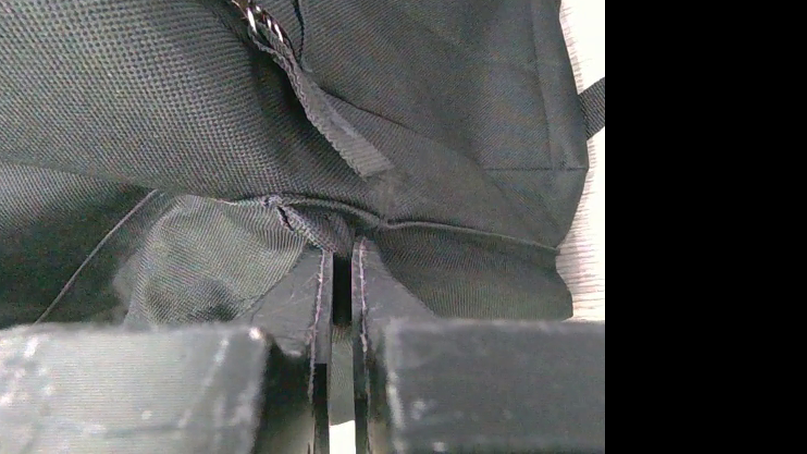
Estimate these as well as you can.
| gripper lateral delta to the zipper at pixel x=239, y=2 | left 24 millimeters |
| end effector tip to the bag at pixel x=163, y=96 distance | 71 millimeters |
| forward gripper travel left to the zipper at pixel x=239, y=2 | 21 millimeters |
